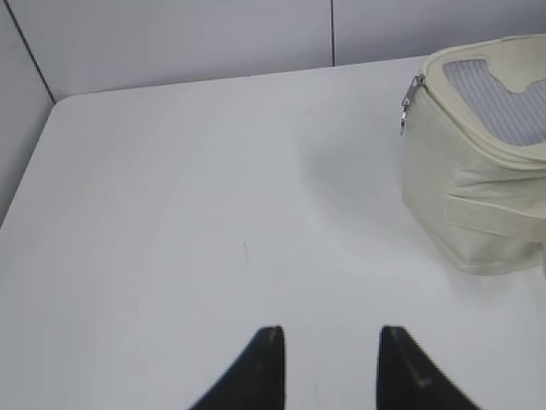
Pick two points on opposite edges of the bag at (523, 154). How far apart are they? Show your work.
True size: about 19.7 cm
Opposite edges: (523, 36), (523, 268)
Size in the image = 268 - 36 = 232 px
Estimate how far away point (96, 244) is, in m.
0.489
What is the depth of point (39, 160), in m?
0.586
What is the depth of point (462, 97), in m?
0.394
